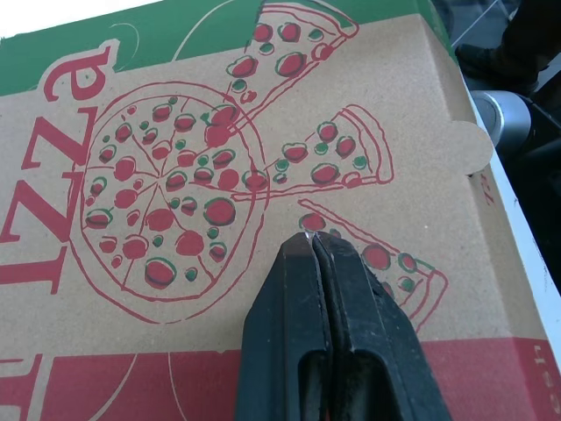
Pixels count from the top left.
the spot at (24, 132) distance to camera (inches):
6
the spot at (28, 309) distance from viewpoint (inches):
4
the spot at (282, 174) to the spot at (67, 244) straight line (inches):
3
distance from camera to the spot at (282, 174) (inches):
5
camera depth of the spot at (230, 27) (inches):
6
